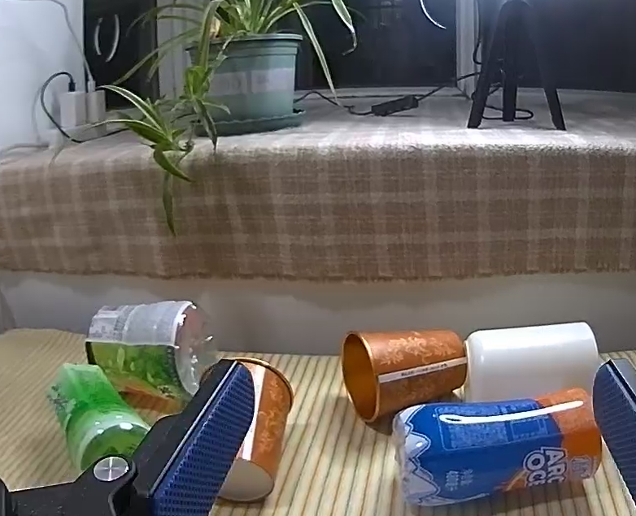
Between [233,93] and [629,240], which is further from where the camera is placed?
[233,93]

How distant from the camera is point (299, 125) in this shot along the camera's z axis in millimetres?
601

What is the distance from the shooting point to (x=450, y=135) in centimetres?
45.7

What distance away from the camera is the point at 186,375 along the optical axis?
394mm

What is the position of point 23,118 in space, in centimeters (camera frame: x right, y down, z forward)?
(-46.8, -20.1, 66.0)

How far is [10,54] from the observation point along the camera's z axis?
60.6cm

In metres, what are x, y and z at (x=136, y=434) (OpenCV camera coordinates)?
(-0.124, 0.115, 0.303)

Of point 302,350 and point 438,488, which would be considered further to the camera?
point 302,350

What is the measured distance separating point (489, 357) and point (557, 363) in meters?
0.050

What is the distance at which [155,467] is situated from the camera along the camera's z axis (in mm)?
82

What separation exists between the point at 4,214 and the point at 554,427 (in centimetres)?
64.3

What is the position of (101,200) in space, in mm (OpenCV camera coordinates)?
(-243, -59, 518)

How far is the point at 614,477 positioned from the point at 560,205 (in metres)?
0.253

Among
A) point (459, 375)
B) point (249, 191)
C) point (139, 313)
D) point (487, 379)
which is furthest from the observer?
point (249, 191)

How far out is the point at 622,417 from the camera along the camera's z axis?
0.087m

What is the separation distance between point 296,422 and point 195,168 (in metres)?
0.259

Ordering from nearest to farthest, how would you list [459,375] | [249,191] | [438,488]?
[438,488] < [459,375] < [249,191]

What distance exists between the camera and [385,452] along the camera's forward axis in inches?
13.60

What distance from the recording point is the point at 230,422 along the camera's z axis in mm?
107

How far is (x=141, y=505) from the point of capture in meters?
0.074

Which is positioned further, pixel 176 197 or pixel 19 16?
pixel 19 16

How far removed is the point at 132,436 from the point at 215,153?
0.922ft

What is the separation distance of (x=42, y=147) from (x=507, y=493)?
0.733 meters
